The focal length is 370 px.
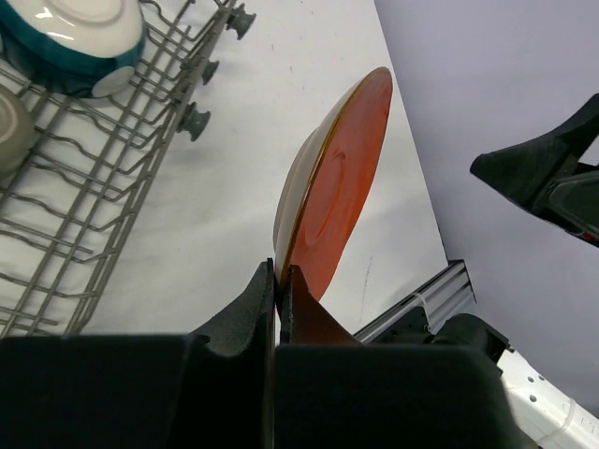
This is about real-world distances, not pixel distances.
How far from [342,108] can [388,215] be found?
48.6 centimetres

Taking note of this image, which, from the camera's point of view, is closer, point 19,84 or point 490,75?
point 19,84

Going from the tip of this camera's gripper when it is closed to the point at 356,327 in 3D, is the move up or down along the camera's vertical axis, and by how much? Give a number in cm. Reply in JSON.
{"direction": "down", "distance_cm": 12.1}

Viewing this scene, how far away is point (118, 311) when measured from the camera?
12.41 inches

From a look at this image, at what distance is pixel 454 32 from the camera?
62.1 centimetres

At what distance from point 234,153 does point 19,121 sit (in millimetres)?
212

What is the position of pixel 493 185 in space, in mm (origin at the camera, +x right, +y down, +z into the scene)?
(144, -30, 268)

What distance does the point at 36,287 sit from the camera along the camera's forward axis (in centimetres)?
27.4

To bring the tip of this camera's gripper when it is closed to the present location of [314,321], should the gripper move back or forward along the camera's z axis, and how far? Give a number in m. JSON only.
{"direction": "back", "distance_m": 0.062}

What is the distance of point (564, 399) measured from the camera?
0.39 metres

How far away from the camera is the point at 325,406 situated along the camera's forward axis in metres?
0.03

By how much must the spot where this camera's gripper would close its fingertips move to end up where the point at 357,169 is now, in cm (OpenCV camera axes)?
(3.8, -4.8, 4.4)

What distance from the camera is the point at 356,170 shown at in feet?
0.63

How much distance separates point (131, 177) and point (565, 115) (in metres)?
0.61

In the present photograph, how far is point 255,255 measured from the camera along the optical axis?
0.41m

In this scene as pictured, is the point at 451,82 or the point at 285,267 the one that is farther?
the point at 451,82

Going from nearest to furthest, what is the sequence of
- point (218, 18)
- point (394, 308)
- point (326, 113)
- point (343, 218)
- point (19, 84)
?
point (343, 218) < point (19, 84) < point (218, 18) < point (326, 113) < point (394, 308)

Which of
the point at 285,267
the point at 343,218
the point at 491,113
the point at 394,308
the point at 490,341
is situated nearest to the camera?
the point at 285,267

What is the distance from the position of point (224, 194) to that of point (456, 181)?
48.1 cm

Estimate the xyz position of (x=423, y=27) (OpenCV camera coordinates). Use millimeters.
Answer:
(226, -360, 655)

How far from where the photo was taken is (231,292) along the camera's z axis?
388 mm

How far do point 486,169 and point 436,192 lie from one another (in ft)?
1.58

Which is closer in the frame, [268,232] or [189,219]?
[189,219]

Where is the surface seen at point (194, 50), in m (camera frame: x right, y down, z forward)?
(-0.107, -0.181, 0.373)

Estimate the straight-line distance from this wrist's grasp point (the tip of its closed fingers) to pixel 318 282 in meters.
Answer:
0.05

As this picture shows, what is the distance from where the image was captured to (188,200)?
1.225ft

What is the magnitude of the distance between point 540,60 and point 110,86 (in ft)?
1.95
